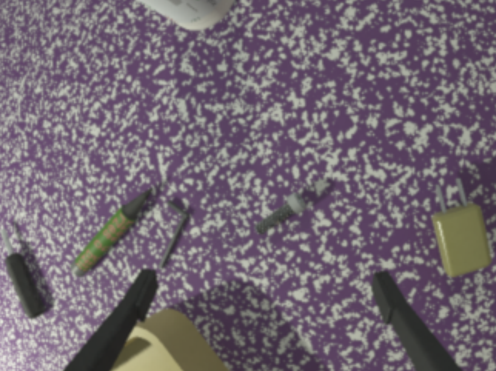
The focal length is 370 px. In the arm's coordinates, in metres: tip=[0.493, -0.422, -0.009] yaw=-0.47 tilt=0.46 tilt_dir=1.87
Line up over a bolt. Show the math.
Bolt: pixel (281, 213)
Spot straight below the gripper: (305, 246)
Error right in the image ≈ -0.014 m
Error up in the image ≈ 0.022 m
Image right, in the arm's axes = (cos(yaw), sin(yaw)) = (cos(-0.47), sin(-0.47)) = (0.892, -0.453)
Image up, in the arm's axes = (-sin(yaw), cos(yaw)) = (0.453, 0.892)
Move = error right · image right + error up · image up = -0.014 · (0.892, -0.453) + 0.022 · (0.453, 0.892) = (-0.003, 0.026) m
Goal = tip + move = (0.493, -0.422) + (-0.003, 0.026) = (0.490, -0.396) m
Length of the move = √((-0.003)² + 0.026²) = 0.026 m
Lined up to begin with (within 0.02 m)? 0.026 ≥ 0.02, so no
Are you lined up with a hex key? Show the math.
Hex key: pixel (176, 233)
Spot straight below the gripper: (305, 246)
Error right in the image ≈ -0.092 m
Error up in the image ≈ 0.003 m
Image right, in the arm's axes = (cos(yaw), sin(yaw)) = (cos(-0.47), sin(-0.47)) = (0.892, -0.453)
Image up, in the arm's axes = (-sin(yaw), cos(yaw)) = (0.453, 0.892)
Move = error right · image right + error up · image up = -0.092 · (0.892, -0.453) + 0.003 · (0.453, 0.892) = (-0.081, 0.044) m
Goal = tip + move = (0.493, -0.422) + (-0.081, 0.044) = (0.412, -0.378) m
Length of the move = √((-0.081)² + 0.044²) = 0.092 m
Lined up (within 0.02 m)? 0.092 ≥ 0.02, so no
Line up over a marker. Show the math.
Marker: pixel (108, 234)
Spot straight below the gripper: (305, 246)
Error right in the image ≈ -0.149 m
Error up in the image ≈ -0.003 m
Image right, in the arm's axes = (cos(yaw), sin(yaw)) = (cos(-0.47), sin(-0.47)) = (0.892, -0.453)
Image up, in the arm's axes = (-sin(yaw), cos(yaw)) = (0.453, 0.892)
Move = error right · image right + error up · image up = -0.149 · (0.892, -0.453) + (-0.003) · (0.453, 0.892) = (-0.134, 0.065) m
Goal = tip + move = (0.493, -0.422) + (-0.134, 0.065) = (0.359, -0.357) m
Length of the move = √((-0.134)² + 0.065²) = 0.149 m
Lined up to begin with (within 0.02 m)? 0.149 ≥ 0.02, so no
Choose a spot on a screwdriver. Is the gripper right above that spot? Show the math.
Screwdriver: pixel (22, 280)
Spot straight below the gripper: (305, 246)
Error right in the image ≈ -0.282 m
Error up in the image ≈ -0.067 m
Image right, in the arm's axes = (cos(yaw), sin(yaw)) = (cos(-0.47), sin(-0.47)) = (0.892, -0.453)
Image up, in the arm's axes = (-sin(yaw), cos(yaw)) = (0.453, 0.892)
Move = error right · image right + error up · image up = -0.282 · (0.892, -0.453) + (-0.067) · (0.453, 0.892) = (-0.282, 0.068) m
Goal = tip + move = (0.493, -0.422) + (-0.282, 0.068) = (0.211, -0.354) m
Length of the move = √((-0.282)² + 0.068²) = 0.290 m
Lined up (within 0.02 m)? 0.290 ≥ 0.02, so no
